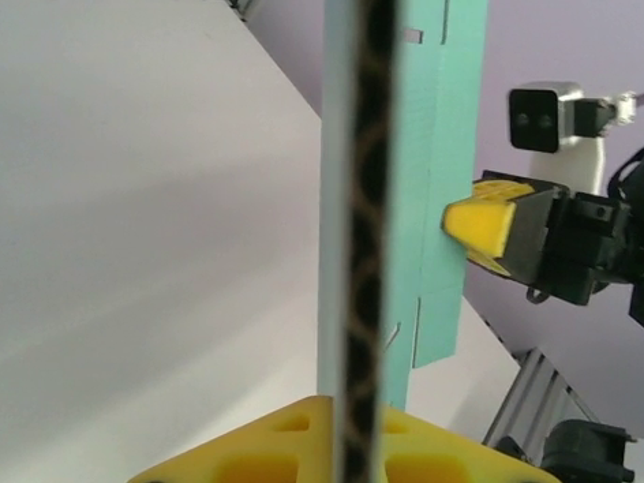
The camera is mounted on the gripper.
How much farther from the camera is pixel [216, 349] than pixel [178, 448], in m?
0.068 m.
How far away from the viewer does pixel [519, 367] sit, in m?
0.730 m.
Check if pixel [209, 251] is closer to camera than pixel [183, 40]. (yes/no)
Yes.
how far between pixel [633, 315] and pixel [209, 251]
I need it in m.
0.365 m.
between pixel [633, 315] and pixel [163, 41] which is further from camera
Pixel [163, 41].
